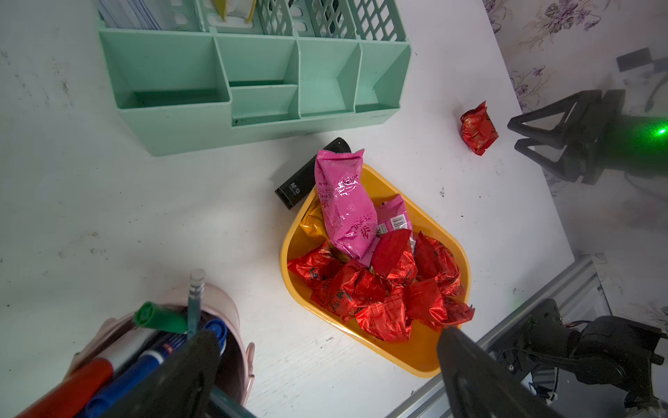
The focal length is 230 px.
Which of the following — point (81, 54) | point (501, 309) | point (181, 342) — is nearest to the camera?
point (181, 342)

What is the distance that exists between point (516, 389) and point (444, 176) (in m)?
0.408

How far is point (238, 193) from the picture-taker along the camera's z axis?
28.3cm

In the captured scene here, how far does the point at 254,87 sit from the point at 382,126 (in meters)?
0.219

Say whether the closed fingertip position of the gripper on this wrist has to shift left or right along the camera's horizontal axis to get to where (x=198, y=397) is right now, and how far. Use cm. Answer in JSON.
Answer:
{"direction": "left", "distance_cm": 4.7}

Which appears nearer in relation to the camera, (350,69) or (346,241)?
(346,241)

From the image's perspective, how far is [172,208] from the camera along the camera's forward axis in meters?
0.253

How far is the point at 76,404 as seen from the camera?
112mm

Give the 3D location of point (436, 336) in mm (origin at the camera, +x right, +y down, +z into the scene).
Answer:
(137, 157, 301)

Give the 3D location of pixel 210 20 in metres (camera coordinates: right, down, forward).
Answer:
(-0.154, -0.224, 0.300)

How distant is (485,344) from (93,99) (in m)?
0.620

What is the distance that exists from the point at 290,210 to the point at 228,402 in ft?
0.628

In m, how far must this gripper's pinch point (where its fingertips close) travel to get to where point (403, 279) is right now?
0.162

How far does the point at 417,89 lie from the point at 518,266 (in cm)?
38.3

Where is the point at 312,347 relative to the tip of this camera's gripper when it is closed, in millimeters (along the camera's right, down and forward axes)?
(-22, 111, 190)

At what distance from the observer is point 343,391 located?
29.1cm

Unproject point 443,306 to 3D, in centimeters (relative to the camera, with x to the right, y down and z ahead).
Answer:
(12.2, 10.1, 25.2)

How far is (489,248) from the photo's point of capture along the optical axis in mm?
442

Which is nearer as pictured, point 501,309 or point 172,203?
point 172,203

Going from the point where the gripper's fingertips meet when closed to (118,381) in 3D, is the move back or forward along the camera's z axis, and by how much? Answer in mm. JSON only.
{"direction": "forward", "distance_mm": 34}

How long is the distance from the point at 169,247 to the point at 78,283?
0.243ft

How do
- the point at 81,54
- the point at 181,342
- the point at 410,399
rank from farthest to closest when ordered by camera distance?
the point at 410,399
the point at 81,54
the point at 181,342

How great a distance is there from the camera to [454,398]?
85mm

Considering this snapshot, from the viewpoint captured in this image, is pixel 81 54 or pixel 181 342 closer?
pixel 181 342

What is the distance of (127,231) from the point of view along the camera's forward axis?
0.772 feet

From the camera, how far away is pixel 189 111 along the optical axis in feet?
0.656

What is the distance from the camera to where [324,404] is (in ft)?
0.919
